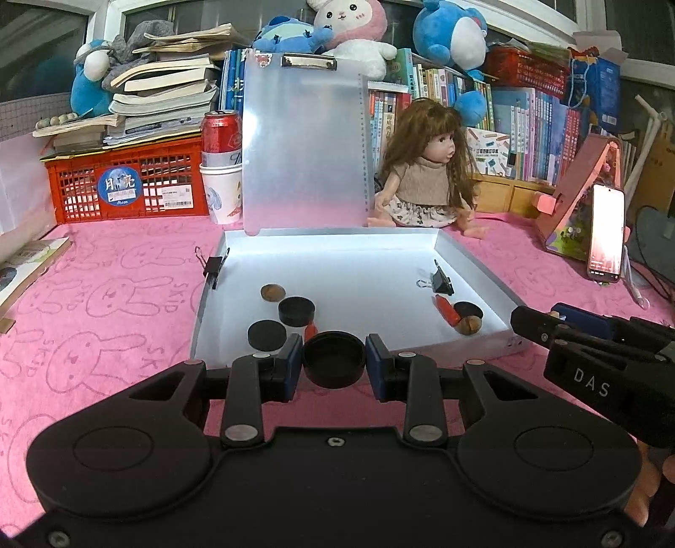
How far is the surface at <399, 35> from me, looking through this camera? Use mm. 621 mm
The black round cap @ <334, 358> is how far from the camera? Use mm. 155 mm
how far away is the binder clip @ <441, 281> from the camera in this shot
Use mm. 347 mm
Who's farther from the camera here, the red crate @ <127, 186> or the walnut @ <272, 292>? The red crate
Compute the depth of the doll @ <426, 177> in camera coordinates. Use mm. 515 mm
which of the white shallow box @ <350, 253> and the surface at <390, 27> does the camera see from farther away The surface at <390, 27>
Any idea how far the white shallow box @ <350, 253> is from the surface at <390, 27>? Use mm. 629 mm
